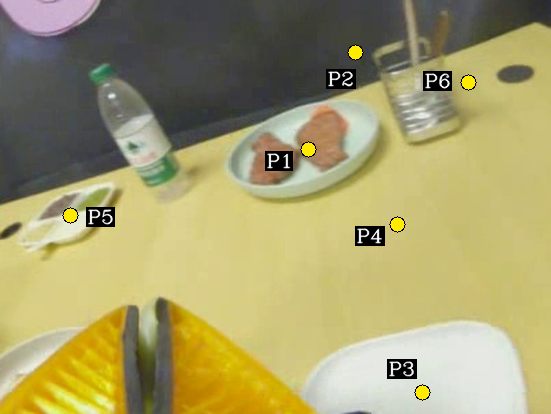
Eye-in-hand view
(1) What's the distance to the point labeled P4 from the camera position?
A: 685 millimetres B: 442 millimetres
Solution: B
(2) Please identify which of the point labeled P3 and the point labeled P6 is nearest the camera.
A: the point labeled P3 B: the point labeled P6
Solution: A
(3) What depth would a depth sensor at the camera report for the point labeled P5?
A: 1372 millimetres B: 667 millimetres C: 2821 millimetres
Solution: B
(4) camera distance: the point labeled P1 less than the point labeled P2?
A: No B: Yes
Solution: B
